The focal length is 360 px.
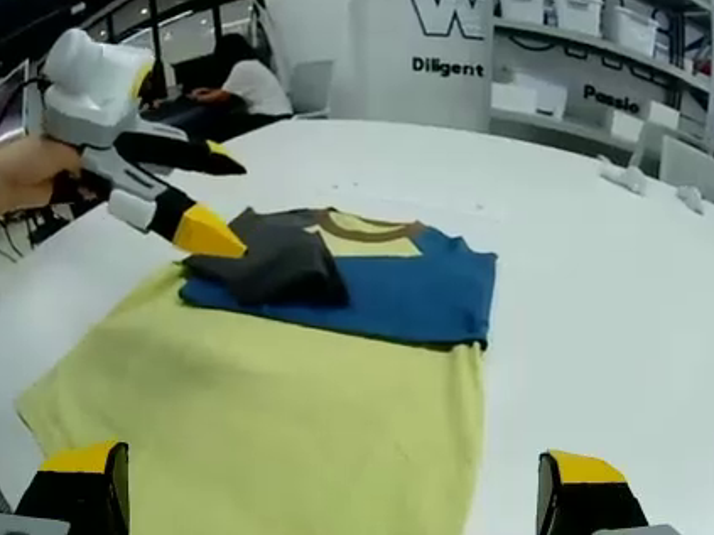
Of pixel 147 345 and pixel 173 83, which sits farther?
pixel 173 83

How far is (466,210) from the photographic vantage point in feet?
1.644

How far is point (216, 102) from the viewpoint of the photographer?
194.4 centimetres

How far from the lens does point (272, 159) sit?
0.737 m

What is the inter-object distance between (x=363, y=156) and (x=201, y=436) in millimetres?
641

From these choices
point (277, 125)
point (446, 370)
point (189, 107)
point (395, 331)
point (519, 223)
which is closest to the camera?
point (446, 370)

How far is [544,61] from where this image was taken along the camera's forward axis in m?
1.977

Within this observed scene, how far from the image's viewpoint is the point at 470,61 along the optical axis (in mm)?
2197

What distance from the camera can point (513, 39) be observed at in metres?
1.975

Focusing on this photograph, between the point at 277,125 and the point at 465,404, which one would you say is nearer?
the point at 465,404

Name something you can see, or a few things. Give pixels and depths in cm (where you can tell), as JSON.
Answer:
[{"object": "garment", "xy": [291, 424], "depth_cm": 21.9}, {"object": "white worktop", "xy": [645, 323]}]

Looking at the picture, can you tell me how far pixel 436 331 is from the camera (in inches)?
11.17

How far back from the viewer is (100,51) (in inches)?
5.86

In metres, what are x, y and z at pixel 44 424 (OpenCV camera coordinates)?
(-0.258, 0.128, 0.189)

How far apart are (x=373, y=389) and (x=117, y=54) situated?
29.1 cm

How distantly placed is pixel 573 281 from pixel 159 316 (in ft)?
1.453

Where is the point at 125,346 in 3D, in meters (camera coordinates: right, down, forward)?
(-0.212, 0.071, 0.273)

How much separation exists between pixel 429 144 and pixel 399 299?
62.0cm
